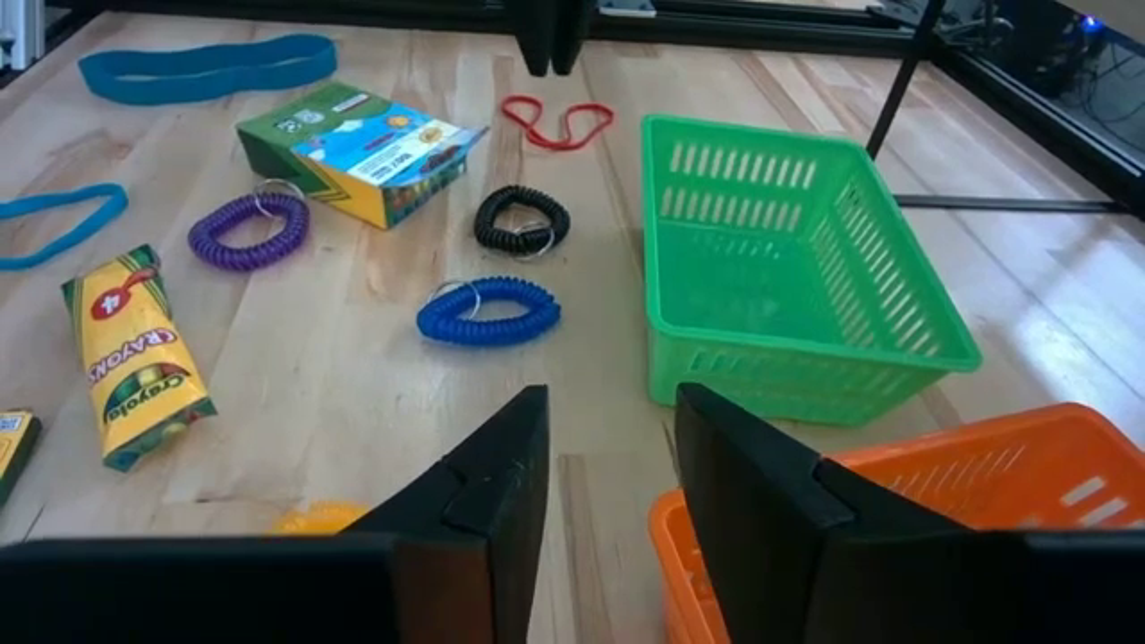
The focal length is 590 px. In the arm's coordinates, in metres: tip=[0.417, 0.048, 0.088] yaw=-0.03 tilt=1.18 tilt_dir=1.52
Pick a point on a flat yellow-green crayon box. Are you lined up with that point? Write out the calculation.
Flat yellow-green crayon box: at (138, 358)
Going straight down, the gripper lands at: (591, 618)
Error right in the picture ≈ -0.157 m
Error up in the picture ≈ 0.069 m
Picture right, in the arm's axes = (cos(yaw), sin(yaw)) = (cos(-0.03), sin(-0.03)) = (1.000, -0.030)
Picture up, in the arm's axes = (-sin(yaw), cos(yaw)) = (0.030, 1.000)
Move = error right × picture right + error up × picture up = -0.157 × (1.000, -0.030) + 0.069 × (0.030, 1.000) = (-0.155, 0.074) m
Target = tip + move = (0.417, 0.048) + (-0.155, 0.074) = (0.262, 0.122) m
Length of the move = √((-0.155)² + 0.074²) = 0.172 m
Lined up (within 0.02 m)? 0.172 ≥ 0.02, so no
